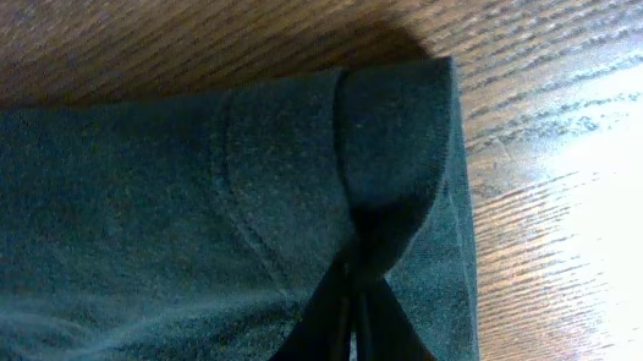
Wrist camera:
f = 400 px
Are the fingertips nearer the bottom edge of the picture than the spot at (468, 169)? Yes.
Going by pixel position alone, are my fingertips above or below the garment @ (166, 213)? In the shot, the fingertips are below the garment @ (166, 213).
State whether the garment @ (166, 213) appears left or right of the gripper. left
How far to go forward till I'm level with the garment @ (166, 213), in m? That'd be 0.013 m.
